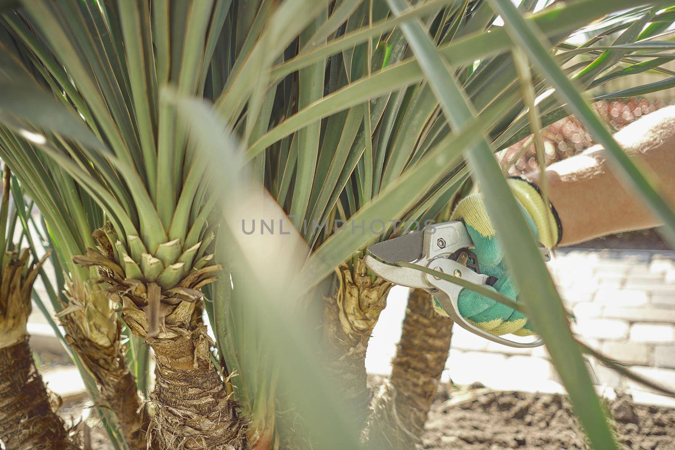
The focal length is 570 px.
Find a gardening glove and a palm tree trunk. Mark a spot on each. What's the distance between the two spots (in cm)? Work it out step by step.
Gardening glove: at (494, 257), depth ≈ 59.4 cm
Palm tree trunk: at (352, 334), depth ≈ 60.2 cm
Offset across the image ≈ 17.0 cm
Depth offset = 60.2 − 59.4 = 0.8 cm
Straight-line distance = √(offset across the image² + depth offset²) = √(17.0² + 0.8²) = 17.0 cm
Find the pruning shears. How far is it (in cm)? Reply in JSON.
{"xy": [438, 258], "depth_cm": 56.0}
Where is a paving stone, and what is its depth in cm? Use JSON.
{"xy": [621, 297], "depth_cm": 161.2}
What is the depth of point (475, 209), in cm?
59.5
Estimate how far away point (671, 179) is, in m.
0.73
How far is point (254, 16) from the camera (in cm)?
43.6
